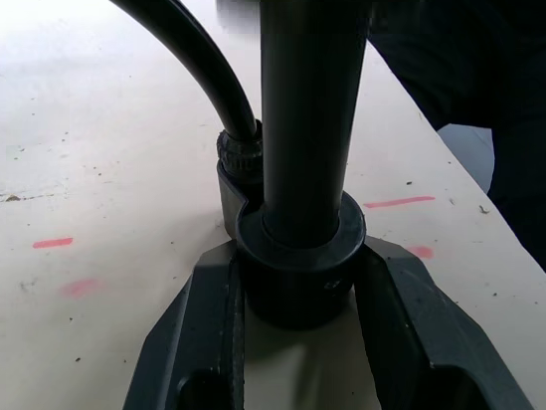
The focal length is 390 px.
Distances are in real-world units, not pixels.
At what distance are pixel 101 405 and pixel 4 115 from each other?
132 mm

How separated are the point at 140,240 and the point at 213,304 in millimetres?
54

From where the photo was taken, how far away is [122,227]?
0.116m

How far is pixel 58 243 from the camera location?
112 millimetres

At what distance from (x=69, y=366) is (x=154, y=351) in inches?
1.56

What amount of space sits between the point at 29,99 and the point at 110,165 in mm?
67

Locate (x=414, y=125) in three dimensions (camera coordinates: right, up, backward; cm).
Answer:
(5.5, 3.1, -15.4)

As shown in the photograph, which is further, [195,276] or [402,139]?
[402,139]

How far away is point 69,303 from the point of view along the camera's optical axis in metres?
0.098

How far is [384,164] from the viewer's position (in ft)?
0.449

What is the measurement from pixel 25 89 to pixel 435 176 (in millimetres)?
176

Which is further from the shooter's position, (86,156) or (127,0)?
(86,156)

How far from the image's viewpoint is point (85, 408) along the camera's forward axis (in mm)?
81

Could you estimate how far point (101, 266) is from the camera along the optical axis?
0.106 meters

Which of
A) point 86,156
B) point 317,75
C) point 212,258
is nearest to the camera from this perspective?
point 317,75

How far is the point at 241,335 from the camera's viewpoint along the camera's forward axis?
0.075 meters

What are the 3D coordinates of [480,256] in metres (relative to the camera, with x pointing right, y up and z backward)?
(0.058, -0.014, -0.111)

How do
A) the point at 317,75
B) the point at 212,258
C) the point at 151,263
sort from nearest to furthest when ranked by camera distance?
1. the point at 317,75
2. the point at 212,258
3. the point at 151,263

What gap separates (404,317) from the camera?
2.55 inches

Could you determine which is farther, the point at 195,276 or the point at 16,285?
the point at 16,285

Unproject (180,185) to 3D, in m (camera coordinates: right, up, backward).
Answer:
(-0.030, 0.006, -0.128)

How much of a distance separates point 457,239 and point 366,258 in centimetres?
4.5

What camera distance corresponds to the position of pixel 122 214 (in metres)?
0.119
